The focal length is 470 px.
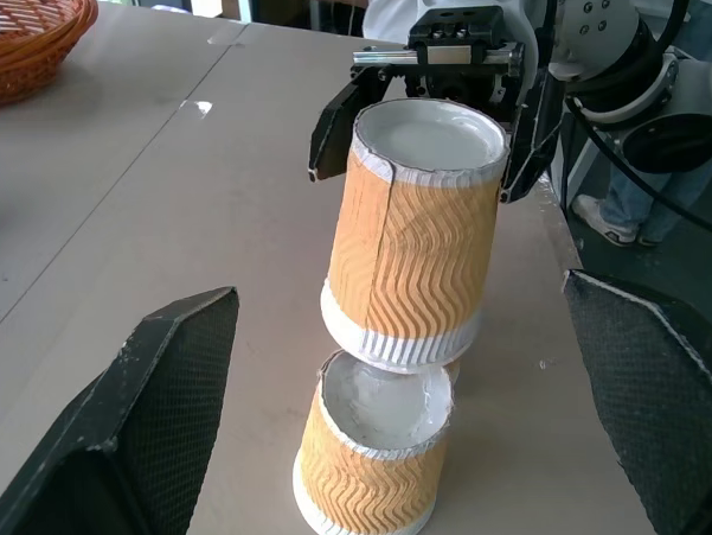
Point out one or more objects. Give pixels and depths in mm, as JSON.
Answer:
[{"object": "pyramid", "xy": [402, 295], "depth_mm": 156}]

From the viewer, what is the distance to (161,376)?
66 millimetres

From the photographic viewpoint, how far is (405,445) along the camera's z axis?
173mm

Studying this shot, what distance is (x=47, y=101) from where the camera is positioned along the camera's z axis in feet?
1.500

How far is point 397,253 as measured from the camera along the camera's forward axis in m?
0.150

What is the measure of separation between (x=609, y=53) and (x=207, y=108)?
1.212ft

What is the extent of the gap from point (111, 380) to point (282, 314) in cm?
24.0

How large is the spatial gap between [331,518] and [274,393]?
7.9cm

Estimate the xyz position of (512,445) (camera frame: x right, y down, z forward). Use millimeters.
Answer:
(84, 96, 248)

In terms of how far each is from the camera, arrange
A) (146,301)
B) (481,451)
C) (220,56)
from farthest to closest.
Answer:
1. (220,56)
2. (146,301)
3. (481,451)

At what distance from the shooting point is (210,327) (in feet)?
0.279

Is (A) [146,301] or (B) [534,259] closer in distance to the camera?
(A) [146,301]

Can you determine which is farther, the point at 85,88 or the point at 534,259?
the point at 85,88

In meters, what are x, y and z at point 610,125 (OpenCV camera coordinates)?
(0.181, -0.101, 0.328)

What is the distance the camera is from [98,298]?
11.69 inches

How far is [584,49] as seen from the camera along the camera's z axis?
27.8 cm

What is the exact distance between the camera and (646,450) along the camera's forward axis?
0.239 feet

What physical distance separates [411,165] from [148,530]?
0.369 ft
